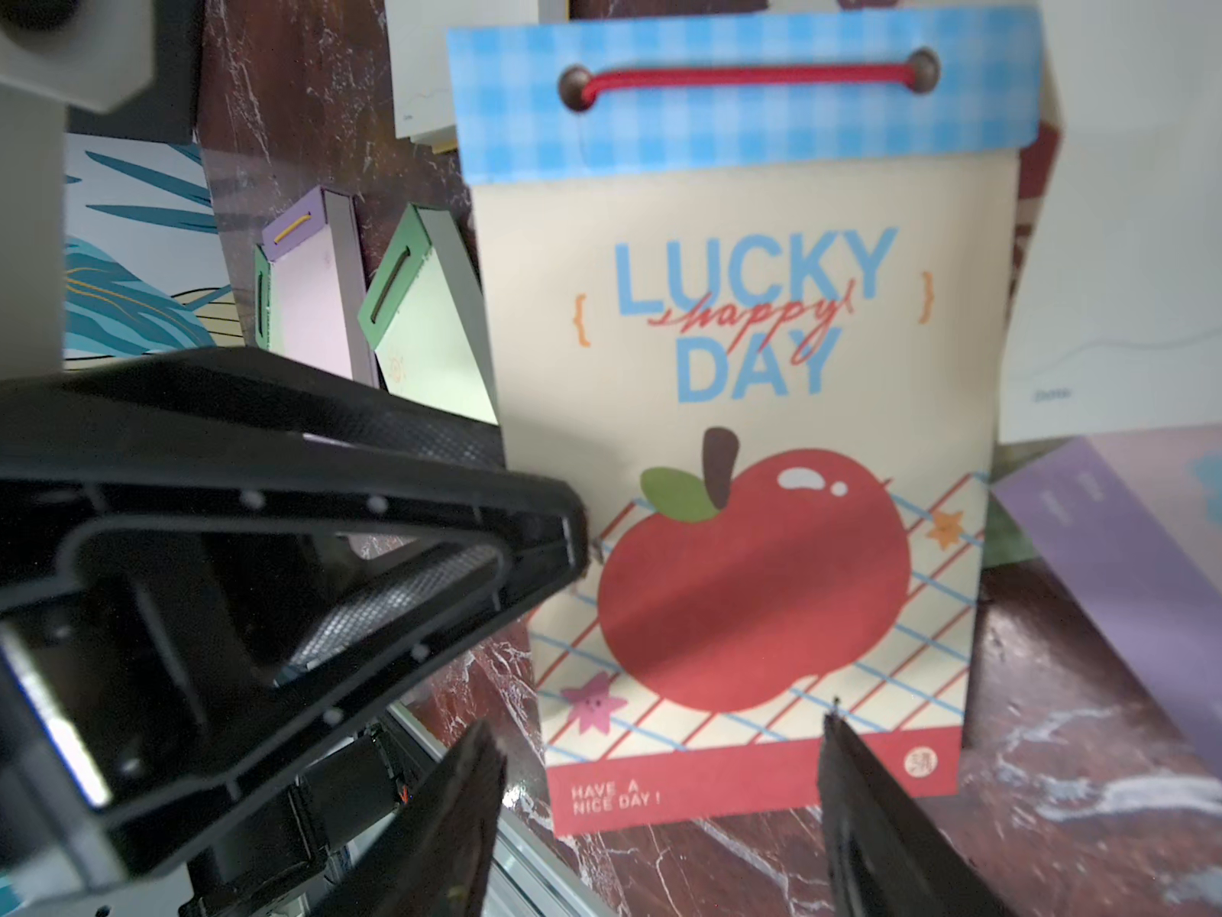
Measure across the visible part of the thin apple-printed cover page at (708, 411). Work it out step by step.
Actual span ~ 9.4 cm
Opposite edges: (503, 434), (996, 380)
Span in pixels = sqrt((996 - 503)**2 + (434 - 380)**2) = 496 px
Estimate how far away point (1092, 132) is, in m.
0.09
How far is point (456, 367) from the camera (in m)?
0.22
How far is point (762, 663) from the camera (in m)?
0.11
